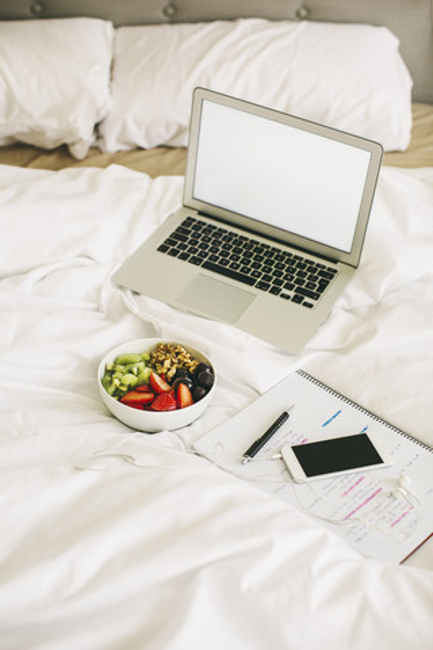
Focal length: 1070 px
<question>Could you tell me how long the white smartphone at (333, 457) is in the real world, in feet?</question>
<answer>0.4 ft end to end.</answer>
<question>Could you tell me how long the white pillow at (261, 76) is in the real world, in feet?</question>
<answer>1.8 ft end to end.</answer>
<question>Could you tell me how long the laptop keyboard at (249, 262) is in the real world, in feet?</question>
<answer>0.8 ft end to end.</answer>
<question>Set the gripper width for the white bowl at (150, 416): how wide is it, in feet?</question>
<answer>I'd say 0.5 ft.</answer>
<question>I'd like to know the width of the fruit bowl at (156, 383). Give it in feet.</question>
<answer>Approximately 0.5 ft.</answer>
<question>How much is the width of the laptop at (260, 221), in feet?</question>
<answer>I'd say 1.1 ft.</answer>
